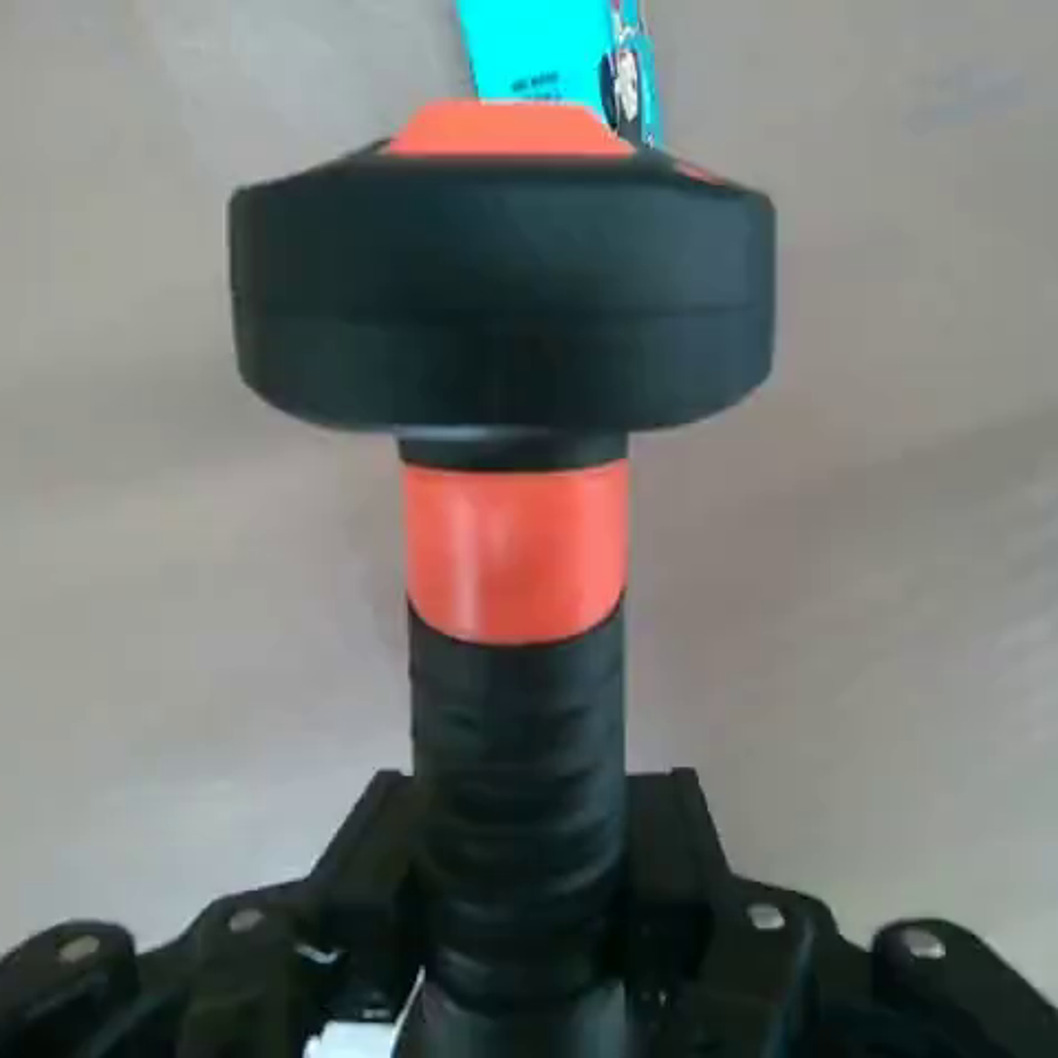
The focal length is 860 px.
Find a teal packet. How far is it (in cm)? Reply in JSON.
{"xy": [552, 47], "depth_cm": 22.2}
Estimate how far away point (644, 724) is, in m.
0.33
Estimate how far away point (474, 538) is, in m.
0.09
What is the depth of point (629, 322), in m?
0.07
